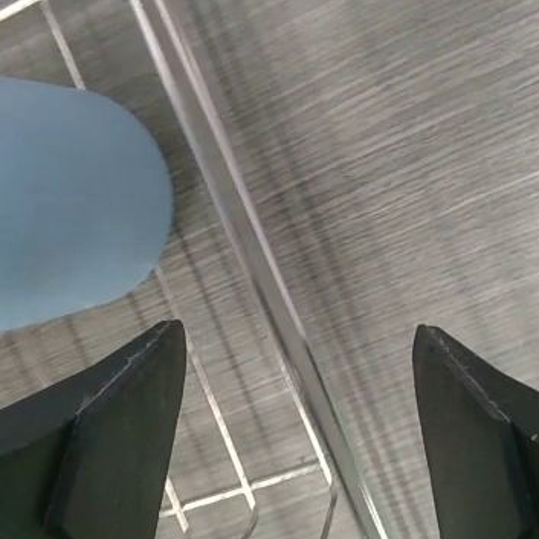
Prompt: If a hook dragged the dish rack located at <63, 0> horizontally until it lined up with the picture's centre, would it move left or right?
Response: Right.

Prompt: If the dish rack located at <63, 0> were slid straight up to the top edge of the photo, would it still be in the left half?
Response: Yes.

